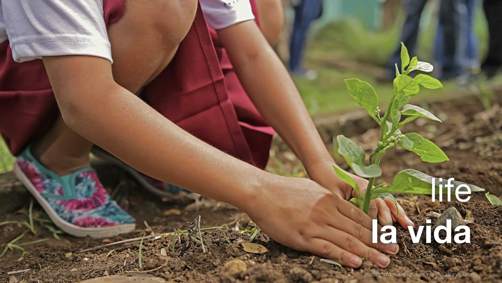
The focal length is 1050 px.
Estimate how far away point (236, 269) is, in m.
0.966
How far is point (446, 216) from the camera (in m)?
1.011
